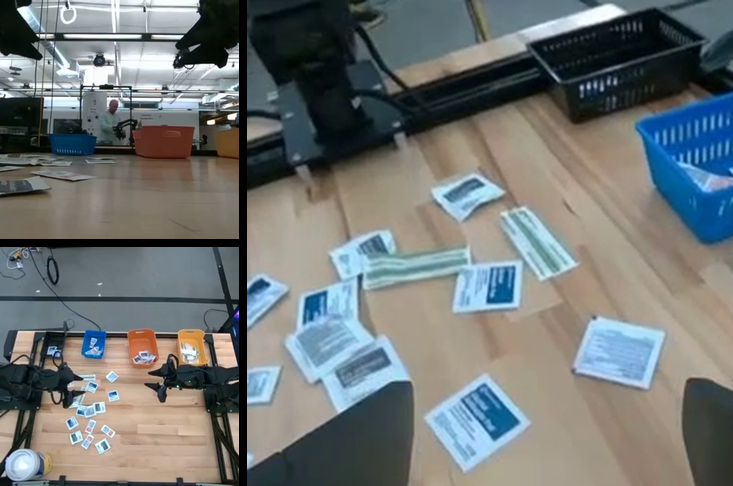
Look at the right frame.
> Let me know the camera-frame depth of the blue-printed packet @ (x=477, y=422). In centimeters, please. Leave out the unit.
34.8
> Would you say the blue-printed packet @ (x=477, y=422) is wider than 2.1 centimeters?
yes
